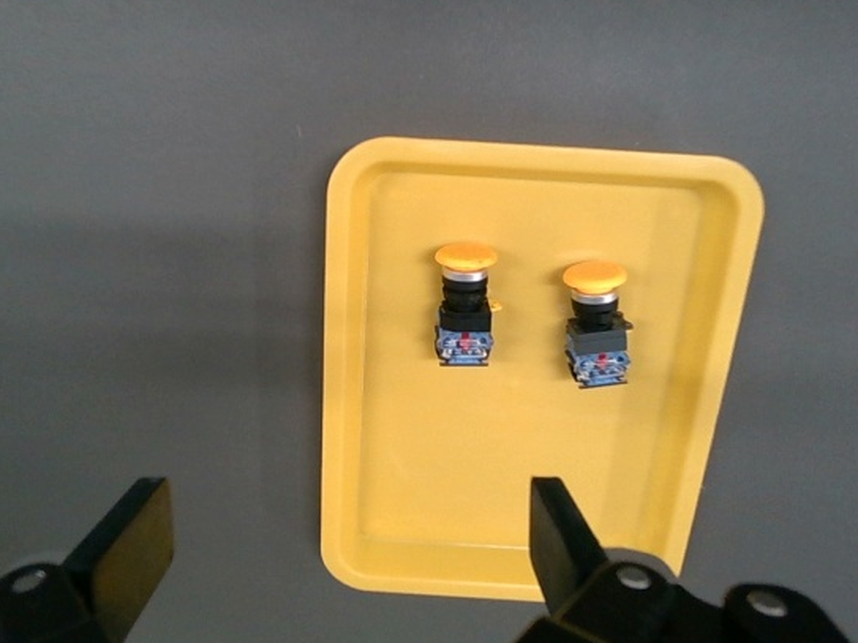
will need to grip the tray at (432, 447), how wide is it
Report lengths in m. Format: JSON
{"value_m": 0.265}
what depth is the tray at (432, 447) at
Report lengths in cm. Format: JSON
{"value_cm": 45.5}
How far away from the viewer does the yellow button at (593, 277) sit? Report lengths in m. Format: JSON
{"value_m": 0.388}
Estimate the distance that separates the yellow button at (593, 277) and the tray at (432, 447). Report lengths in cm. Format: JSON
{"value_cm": 17.3}
